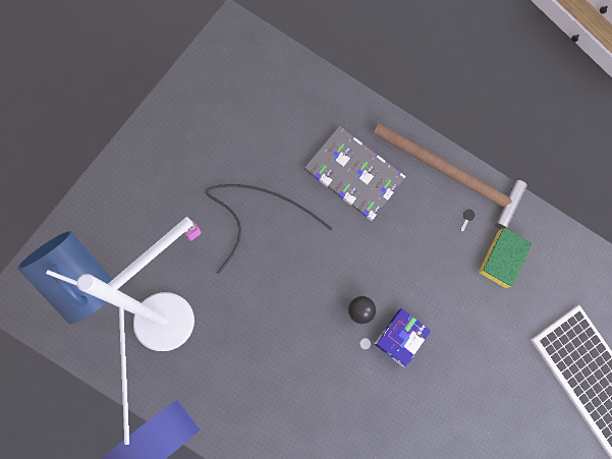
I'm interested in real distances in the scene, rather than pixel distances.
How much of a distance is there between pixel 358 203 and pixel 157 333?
45.7cm

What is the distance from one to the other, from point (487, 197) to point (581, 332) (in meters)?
0.335

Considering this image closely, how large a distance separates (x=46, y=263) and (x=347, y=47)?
1.692 m

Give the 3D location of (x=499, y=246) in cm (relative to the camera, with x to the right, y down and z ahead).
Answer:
(39.4, 3.5, 113.2)

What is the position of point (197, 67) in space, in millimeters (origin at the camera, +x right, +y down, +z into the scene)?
(-224, -335, 1201)

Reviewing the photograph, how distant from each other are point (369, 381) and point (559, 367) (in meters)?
0.384

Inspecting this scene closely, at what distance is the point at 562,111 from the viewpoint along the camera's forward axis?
2.208 meters

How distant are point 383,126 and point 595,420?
0.725 metres

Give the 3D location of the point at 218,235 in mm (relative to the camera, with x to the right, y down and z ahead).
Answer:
(-169, 12, 1122)

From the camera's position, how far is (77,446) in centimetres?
179.0

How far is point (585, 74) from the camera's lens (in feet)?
7.406

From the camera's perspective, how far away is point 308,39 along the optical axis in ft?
7.167

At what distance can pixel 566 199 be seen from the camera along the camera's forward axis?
211.9 centimetres

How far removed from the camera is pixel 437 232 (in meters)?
1.160

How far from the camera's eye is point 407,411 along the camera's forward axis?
107.1 centimetres

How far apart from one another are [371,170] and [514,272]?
357 millimetres

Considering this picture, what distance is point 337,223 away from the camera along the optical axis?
1147 mm

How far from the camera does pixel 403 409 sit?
3.515 ft
